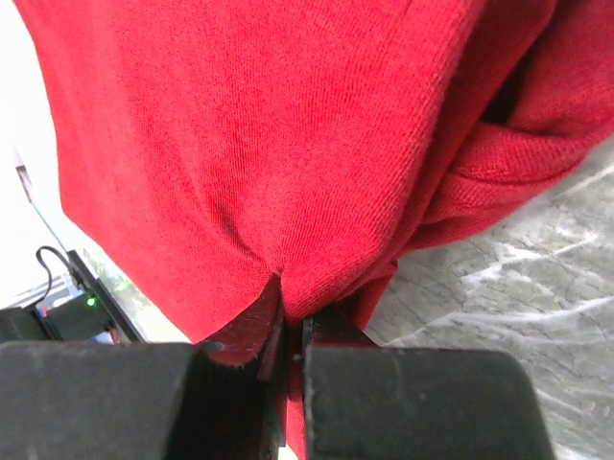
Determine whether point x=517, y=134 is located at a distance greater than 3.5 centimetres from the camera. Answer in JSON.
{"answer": true}
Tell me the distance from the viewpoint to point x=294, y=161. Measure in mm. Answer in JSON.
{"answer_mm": 103}
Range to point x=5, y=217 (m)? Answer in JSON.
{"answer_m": 0.665}
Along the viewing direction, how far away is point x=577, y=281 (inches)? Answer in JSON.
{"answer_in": 3.3}
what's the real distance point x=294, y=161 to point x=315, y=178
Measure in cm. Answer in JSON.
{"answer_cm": 1.1}
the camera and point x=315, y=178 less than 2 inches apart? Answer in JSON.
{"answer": false}
